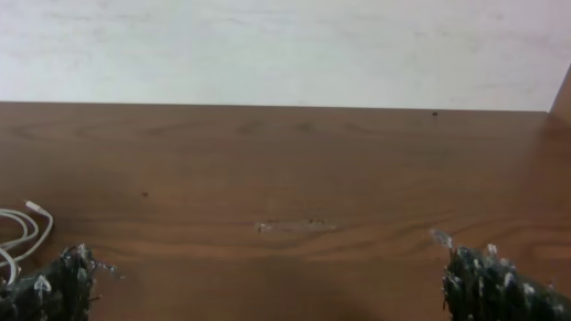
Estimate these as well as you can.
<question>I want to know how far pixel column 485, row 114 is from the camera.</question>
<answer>0.661 metres.</answer>
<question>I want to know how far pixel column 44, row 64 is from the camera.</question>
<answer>0.541 metres.</answer>
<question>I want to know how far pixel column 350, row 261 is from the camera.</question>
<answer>0.332 metres.</answer>
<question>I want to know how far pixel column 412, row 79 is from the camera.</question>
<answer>0.623 metres.</answer>
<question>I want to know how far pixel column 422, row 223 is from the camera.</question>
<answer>0.388 metres.</answer>
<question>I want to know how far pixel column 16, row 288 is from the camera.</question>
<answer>0.071 metres.</answer>
